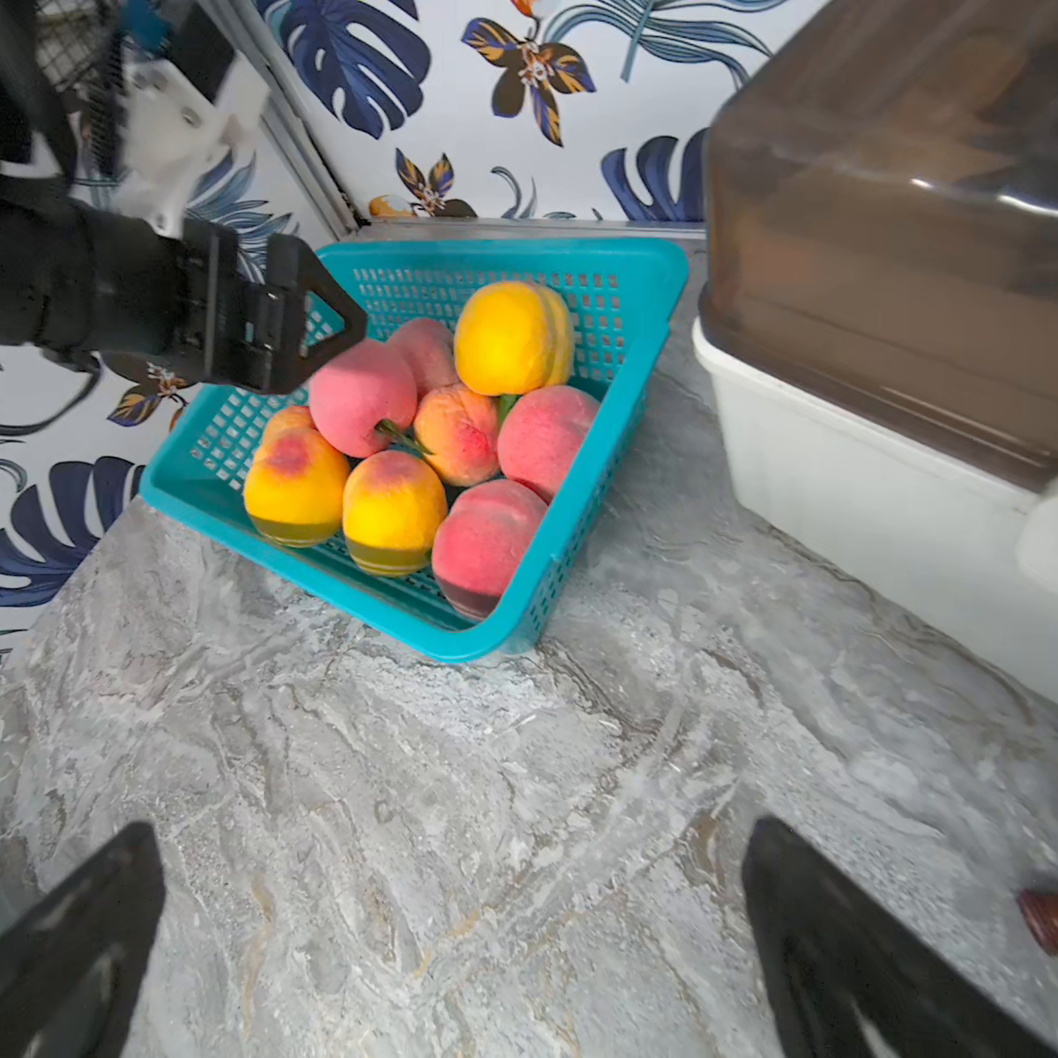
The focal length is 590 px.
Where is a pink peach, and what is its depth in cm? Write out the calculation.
Position in the image: (488, 531)
Endpoints: (450, 601), (513, 481)
Apparent span = √((513 - 450)² + (601 - 481)²) = 136 px
Physical span ≈ 7.5 cm
Depth = focal length · physical span / apparent span = 590 · 7.5 / 136 = 32.5 cm
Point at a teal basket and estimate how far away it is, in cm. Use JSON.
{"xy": [617, 280], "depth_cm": 37.3}
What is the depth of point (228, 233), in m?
0.284
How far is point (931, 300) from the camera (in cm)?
17.5
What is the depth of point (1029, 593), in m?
0.209
